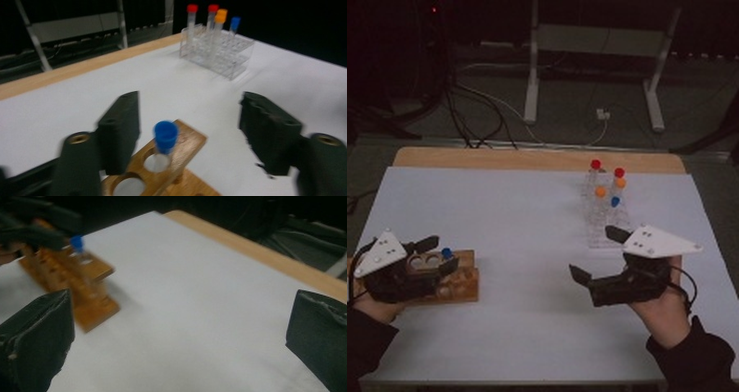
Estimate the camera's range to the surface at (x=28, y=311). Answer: About 2.7 inches
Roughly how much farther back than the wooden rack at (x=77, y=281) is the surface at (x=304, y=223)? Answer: About 63.6 inches
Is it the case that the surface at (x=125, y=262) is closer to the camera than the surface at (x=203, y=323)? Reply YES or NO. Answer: NO
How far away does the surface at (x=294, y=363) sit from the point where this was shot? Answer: About 12.3 inches
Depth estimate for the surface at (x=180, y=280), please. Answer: About 16.9 inches
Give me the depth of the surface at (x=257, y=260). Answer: About 20.5 inches
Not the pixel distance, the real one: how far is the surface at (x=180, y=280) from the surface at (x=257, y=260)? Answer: About 8.0 inches
